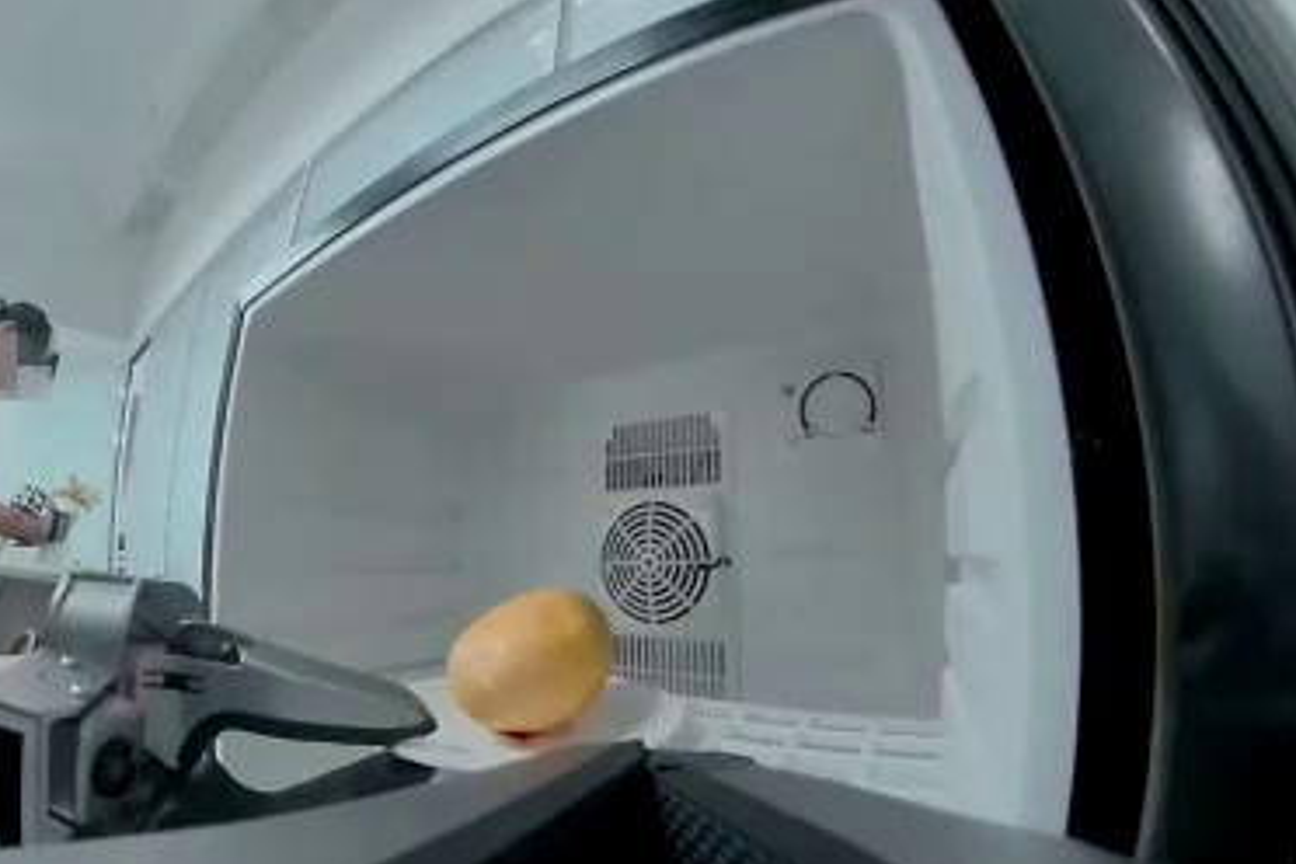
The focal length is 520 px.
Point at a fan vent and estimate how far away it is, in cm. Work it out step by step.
Position in the image: (663, 555)
Edge pixels: (614, 521), (697, 605)
Span in the image = √((697 - 614)² + (605 - 521)²) = 118 px
Actual span ≈ 7.9 cm
Depth = focal length · actual span / span in the image = 520 · 7.9 / 118 = 34.8 cm
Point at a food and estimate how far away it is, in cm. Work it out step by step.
Position in the image: (527, 660)
Edge pixels: (447, 665), (611, 665)
Span in the image = 611 - 447 = 164 px
Actual span ≈ 6.9 cm
Depth = focal length · actual span / span in the image = 520 · 6.9 / 164 = 21.9 cm
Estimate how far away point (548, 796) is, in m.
0.081
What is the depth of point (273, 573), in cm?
27.5
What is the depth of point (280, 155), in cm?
162.1
